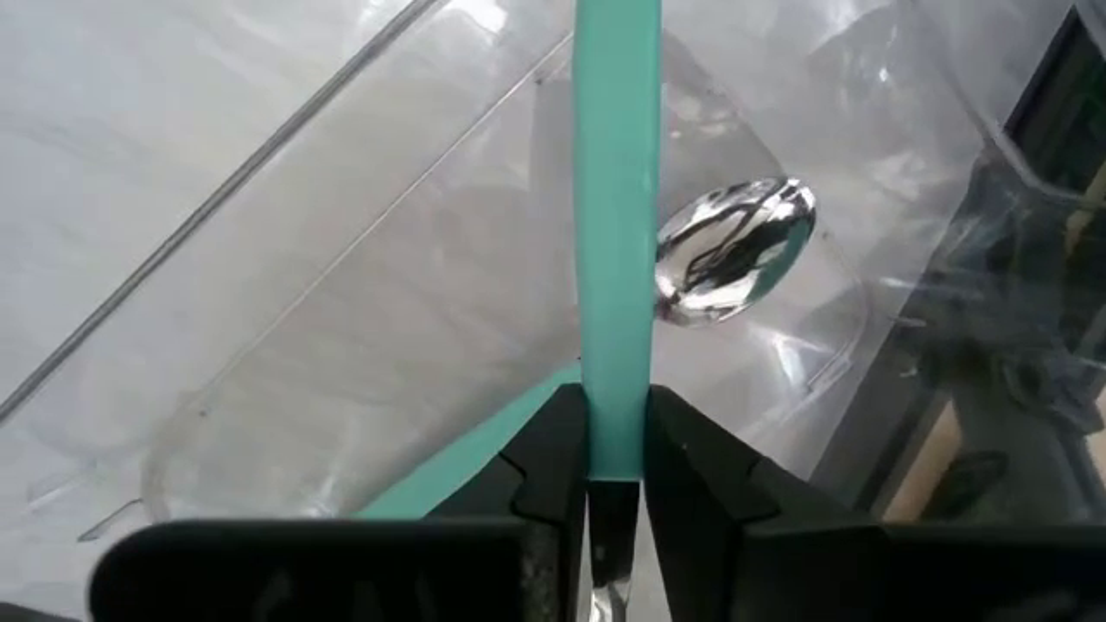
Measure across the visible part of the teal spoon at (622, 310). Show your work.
Physical span: about 1.2 cm
Edges: (581, 310), (651, 311)
Span in the image = sqrt((651 - 581)^2 + (311 - 310)^2) = 70 px
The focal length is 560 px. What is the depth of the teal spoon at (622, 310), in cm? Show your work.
Distance = focal length * physical span / span in the image = 560 * 1.2 / 70 = 9.6 cm
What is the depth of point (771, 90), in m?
0.185
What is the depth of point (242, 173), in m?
0.165
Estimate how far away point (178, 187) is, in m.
0.163
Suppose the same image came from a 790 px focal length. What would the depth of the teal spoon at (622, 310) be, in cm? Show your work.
Distance = focal length * physical span / span in the image = 790 * 1.2 / 70 = 13.5 cm
